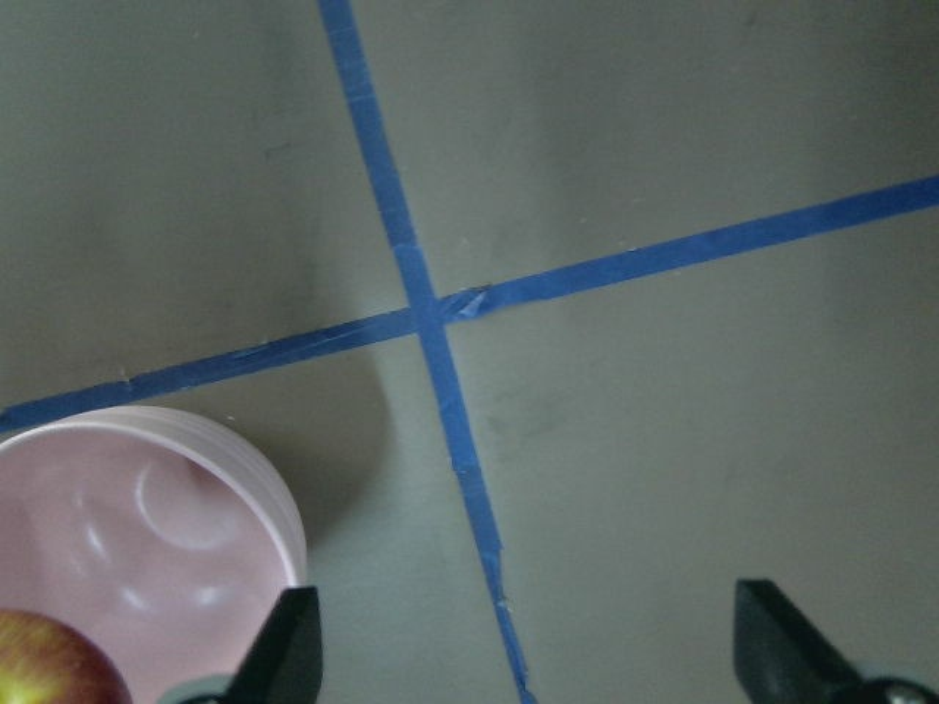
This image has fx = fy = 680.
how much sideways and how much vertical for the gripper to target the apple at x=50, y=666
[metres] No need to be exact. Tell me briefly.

Roughly 0.12 metres left and 0.03 metres down.

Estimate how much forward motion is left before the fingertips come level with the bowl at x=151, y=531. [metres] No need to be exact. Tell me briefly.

0.12 metres in the pointing direction.

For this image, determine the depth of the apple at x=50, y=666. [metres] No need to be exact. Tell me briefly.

Somewhere near 0.18 metres.

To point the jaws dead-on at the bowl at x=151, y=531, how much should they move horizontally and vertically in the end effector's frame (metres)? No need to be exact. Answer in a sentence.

Go 0.15 metres left and 0.03 metres down.

